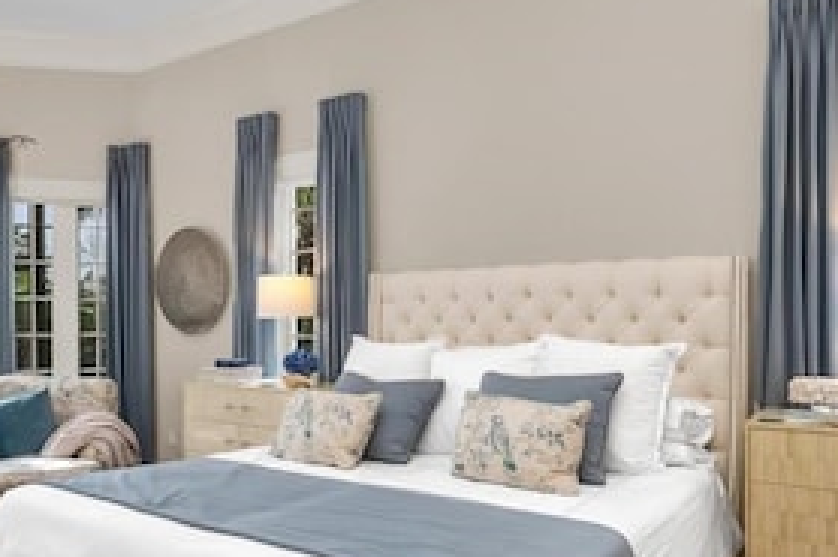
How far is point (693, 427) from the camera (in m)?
3.137
